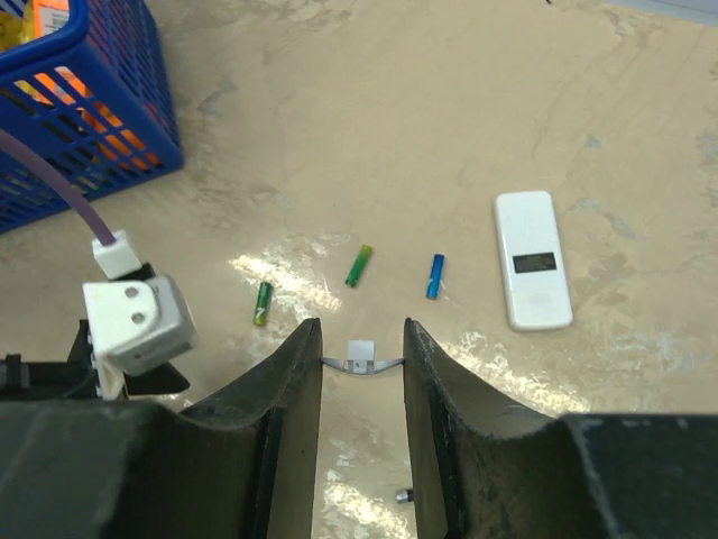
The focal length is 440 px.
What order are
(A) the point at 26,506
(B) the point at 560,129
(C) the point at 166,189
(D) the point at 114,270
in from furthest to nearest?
(C) the point at 166,189, (B) the point at 560,129, (D) the point at 114,270, (A) the point at 26,506

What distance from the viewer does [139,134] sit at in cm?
41.9

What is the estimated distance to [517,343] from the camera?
401 millimetres

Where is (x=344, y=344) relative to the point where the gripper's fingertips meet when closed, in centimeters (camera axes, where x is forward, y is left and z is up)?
(27.2, 2.0, -4.7)

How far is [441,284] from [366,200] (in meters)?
0.12

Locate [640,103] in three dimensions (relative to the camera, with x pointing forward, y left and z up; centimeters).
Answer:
(45.3, -28.2, 17.9)

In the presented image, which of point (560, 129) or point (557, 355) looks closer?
point (557, 355)

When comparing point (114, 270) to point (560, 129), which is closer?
point (114, 270)

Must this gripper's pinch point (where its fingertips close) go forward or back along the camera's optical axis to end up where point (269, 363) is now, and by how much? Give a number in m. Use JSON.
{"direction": "back", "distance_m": 0.047}

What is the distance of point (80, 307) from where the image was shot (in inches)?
18.40

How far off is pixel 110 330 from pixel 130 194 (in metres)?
0.34

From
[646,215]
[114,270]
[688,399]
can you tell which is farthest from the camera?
[646,215]

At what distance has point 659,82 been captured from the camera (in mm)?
457

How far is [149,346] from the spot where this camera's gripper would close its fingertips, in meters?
0.14

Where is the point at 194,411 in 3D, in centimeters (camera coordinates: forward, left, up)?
(7.3, 2.9, -2.2)

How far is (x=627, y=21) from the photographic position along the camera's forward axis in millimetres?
482

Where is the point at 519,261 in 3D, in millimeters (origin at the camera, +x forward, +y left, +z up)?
(404, -139, 14)

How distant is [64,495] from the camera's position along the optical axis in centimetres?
3.6

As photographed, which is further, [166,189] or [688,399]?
[166,189]

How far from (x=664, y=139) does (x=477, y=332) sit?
275 mm

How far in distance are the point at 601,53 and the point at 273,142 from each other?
0.37 m

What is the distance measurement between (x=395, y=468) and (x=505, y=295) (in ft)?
0.60

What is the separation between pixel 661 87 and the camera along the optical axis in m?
0.46

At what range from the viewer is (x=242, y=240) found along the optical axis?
0.47m

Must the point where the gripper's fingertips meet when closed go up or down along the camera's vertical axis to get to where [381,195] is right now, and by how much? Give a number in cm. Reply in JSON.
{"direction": "up", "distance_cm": 10.1}

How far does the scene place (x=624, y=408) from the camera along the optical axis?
14.75 inches

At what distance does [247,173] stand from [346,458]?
0.31 meters
